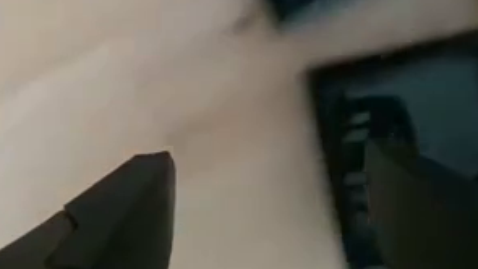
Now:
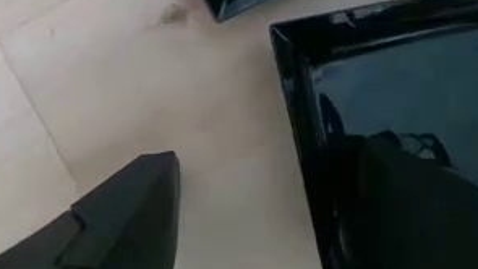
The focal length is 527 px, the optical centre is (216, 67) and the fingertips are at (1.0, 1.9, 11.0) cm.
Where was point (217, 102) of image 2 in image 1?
[271, 92]
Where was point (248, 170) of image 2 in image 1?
[277, 158]
